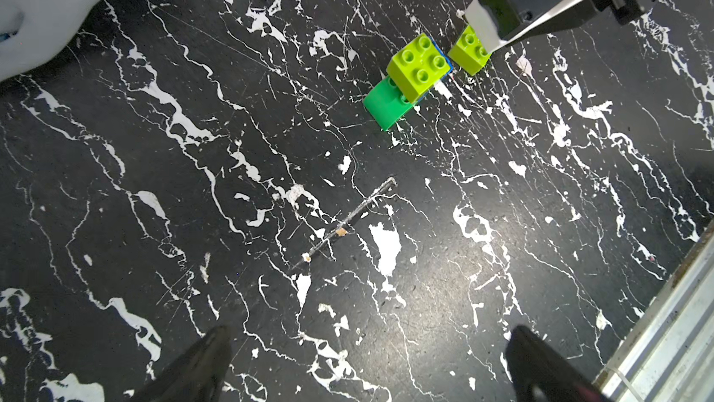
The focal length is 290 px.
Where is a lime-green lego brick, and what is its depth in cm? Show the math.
Pixel: (419, 66)
Endpoints: (397, 85), (438, 50)
Span in the image = sqrt((438 - 397)**2 + (85 - 50)**2) = 54 px
Physical span ~ 3.6 cm
Distance = focal length * physical span / span in the image = 290 * 3.6 / 54 = 19.3 cm
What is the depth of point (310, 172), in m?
0.24
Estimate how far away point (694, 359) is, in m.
0.29
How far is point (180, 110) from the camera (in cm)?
22.5
